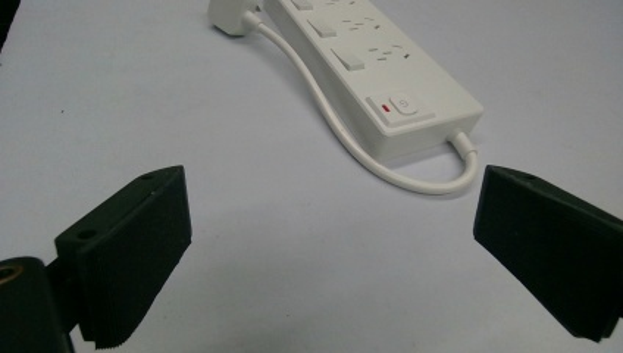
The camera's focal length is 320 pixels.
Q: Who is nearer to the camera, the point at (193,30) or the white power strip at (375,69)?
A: Of the point at (193,30) and the white power strip at (375,69), the one in front from the camera's view is the white power strip at (375,69).
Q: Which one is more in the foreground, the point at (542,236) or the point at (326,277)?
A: Of the point at (326,277) and the point at (542,236), the one nearer the lens is the point at (542,236).
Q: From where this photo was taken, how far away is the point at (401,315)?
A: Along the camera's viewing axis, the point at (401,315) is 150mm out.
